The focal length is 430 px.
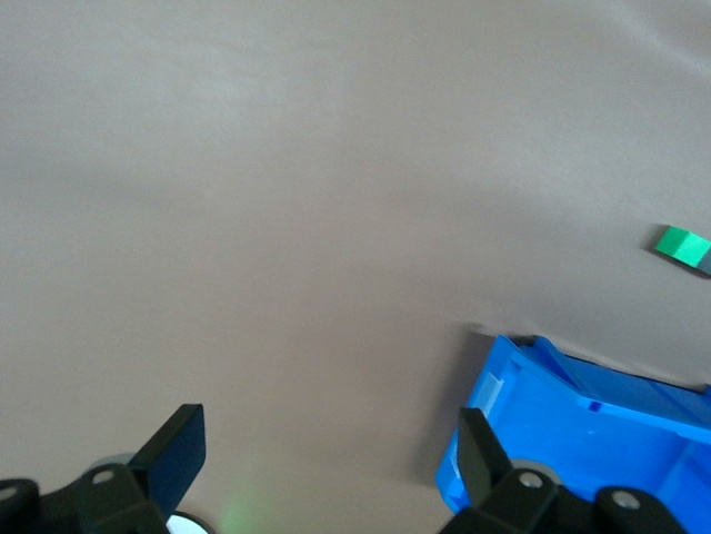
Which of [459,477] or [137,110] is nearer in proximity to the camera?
[137,110]

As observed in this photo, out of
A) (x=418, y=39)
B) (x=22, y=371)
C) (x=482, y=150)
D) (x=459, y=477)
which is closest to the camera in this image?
(x=418, y=39)

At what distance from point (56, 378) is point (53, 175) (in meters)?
0.295

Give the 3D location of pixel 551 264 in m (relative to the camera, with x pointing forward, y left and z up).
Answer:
(0.561, -0.253, 0.010)

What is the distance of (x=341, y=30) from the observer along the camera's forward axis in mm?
483

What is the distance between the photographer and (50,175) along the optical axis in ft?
1.762

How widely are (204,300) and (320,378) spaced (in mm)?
194

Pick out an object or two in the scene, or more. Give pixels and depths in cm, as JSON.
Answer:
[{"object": "green cube", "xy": [682, 245], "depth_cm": 52.0}]

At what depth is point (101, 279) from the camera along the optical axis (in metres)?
0.578

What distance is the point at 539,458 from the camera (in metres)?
0.641

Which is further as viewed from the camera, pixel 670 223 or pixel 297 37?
pixel 670 223

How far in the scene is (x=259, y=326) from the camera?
0.593 m

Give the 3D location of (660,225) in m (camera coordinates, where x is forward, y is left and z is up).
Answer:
(0.543, -0.385, 0.059)

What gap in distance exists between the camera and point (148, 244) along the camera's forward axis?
56.3cm

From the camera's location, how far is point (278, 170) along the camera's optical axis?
53.3 centimetres

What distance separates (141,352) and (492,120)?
560mm

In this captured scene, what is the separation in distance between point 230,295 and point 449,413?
355 millimetres

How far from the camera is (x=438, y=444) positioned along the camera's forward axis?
644 millimetres
